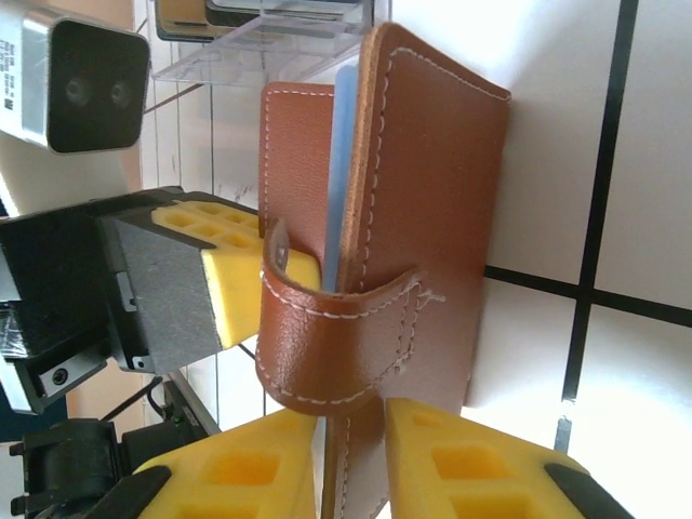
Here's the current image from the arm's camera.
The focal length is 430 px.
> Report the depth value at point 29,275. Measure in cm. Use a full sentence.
From the viewpoint of this photo, point 29,275 is 13 centimeters away.
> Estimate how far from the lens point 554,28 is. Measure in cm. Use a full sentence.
The distance from the camera to point 554,28 comes out to 11 centimeters.
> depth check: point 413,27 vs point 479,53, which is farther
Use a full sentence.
When point 413,27 and point 479,53 are compared by camera distance, the farther is point 413,27.
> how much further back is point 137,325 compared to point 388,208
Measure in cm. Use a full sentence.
Behind point 388,208, at a greater camera distance, sits point 137,325, by 8 centimeters.
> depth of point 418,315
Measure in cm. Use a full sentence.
The estimated depth of point 418,315 from the camera is 10 centimeters.
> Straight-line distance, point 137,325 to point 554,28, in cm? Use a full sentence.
The estimated distance from point 554,28 to point 137,325 is 16 centimeters.
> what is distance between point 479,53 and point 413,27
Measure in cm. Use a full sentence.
The estimated distance from point 413,27 to point 479,53 is 3 centimeters.
